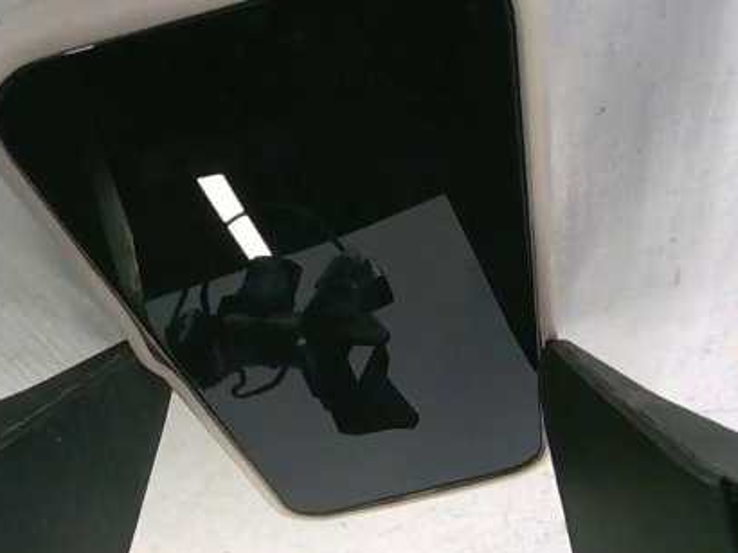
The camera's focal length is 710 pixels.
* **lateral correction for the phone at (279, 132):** 9mm left
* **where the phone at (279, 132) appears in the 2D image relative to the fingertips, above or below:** above
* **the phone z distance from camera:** 102mm
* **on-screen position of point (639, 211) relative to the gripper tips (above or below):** above
